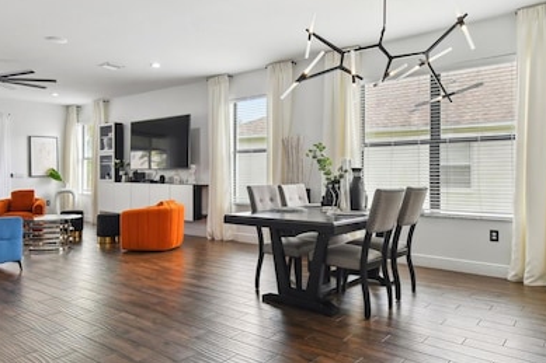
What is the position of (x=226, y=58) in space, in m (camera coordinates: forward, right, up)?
(6.02, -0.70, 1.81)

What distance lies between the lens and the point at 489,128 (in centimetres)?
484

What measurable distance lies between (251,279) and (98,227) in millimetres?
3271

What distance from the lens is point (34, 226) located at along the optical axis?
19.2ft

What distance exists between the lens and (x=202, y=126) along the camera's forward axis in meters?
7.62

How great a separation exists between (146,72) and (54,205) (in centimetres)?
484

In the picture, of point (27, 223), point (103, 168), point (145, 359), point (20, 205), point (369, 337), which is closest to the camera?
point (145, 359)

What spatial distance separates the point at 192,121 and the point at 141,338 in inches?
215

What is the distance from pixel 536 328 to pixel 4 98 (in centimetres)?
986

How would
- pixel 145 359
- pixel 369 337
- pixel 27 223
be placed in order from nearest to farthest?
pixel 145 359 < pixel 369 337 < pixel 27 223

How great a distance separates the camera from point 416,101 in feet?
17.3

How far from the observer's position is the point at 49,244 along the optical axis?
19.5 feet

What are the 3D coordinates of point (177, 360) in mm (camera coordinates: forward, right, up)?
(2439, -573, -1062)

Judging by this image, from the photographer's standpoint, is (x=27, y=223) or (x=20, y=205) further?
(x=20, y=205)

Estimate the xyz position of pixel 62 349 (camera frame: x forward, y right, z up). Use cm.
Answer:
(253, -133, -106)

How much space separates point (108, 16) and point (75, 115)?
616cm

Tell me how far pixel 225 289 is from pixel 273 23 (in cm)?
291

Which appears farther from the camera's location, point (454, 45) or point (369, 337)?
point (454, 45)

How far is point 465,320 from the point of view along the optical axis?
3.30 meters

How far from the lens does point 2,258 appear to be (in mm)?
4468

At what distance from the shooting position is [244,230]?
6915 mm

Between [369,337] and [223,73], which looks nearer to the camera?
[369,337]

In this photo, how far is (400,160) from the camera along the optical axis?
5385 millimetres
